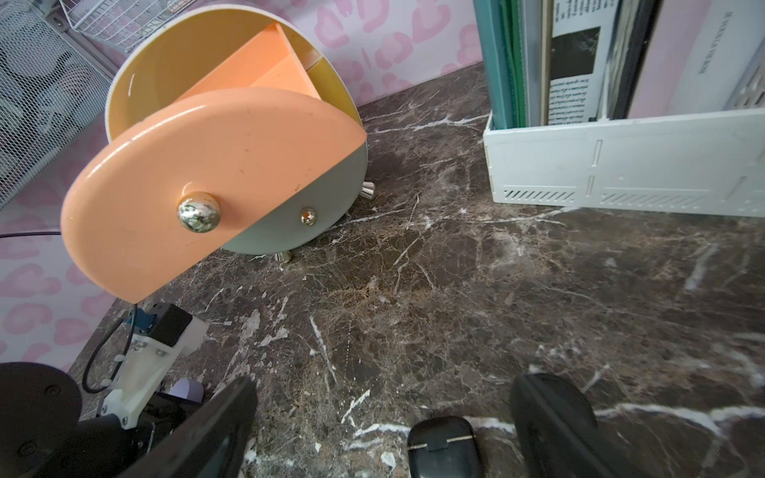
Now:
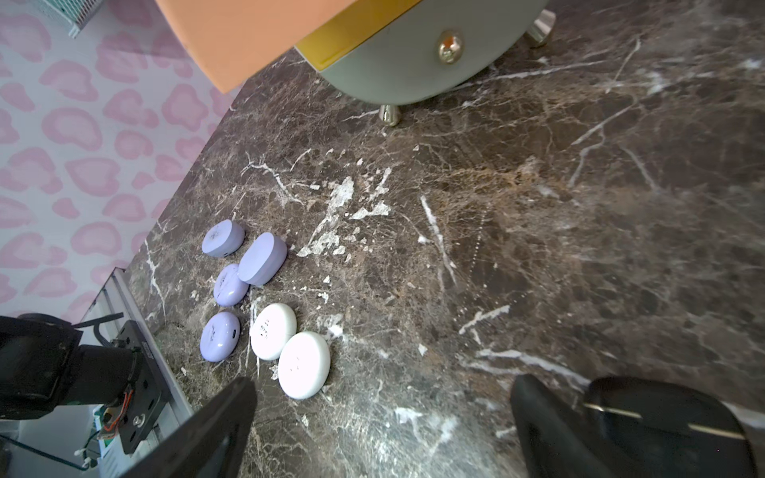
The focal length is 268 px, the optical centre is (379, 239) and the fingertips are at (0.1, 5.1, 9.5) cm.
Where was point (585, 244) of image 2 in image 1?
[406, 332]
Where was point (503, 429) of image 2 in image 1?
out of view
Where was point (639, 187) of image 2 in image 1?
[427, 288]
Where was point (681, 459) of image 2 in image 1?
[445, 464]
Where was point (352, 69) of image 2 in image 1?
[245, 239]
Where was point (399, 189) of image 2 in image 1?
[294, 313]
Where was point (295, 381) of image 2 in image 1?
out of view
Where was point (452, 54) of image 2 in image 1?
[311, 221]
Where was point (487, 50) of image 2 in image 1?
[335, 212]
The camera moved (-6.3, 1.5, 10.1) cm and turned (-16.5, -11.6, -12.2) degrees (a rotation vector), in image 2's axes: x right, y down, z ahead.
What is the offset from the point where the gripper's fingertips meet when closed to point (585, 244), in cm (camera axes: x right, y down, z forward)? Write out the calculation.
In image 1: (406, 332)
Lens distortion: small
With the camera's turn undone = (406, 332) rotated by (16.5, 11.6, 12.2) degrees = (447, 263)
Parallax in x = 447 − 585 = -138 px
Pixels from centre = 447 − 379 = 68 px
Depth = (focal length × move right − pixels from centre × move ahead) / parallax = (268 × (-6.3) − 68 × 10.1) / (-138) = (-1688.4 − 686.8) / (-138) = -2375.2 / (-138) = 17.2 cm
Right of the camera = (x − centre x) × depth / focal length = (585 − 379) × 17.2 / 268 = 13.2 cm
Down from the camera = (y − centre y) × depth / focal length = (244 − 239) × 17.2 / 268 = 0.3 cm
Offset = (right, down, depth) − fingertips = (13.2, 0.3, 17.2) − (0.1, 5.1, 9.5) = (13.1, -4.8, 7.7) cm
Between the fingers? no
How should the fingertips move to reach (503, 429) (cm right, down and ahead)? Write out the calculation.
In image 1: out of view, so can't triangulate
Depth by eye ≈ 15.8 cm
Right of the camera ≈ 7.3 cm
Down from the camera ≈ 10.5 cm
Offset = (right, down, depth) − fingertips = (7.3, 10.5, 15.8) − (0.1, 5.1, 9.5) = (7.2, 5.4, 6.3) cm
Between the fingers? no
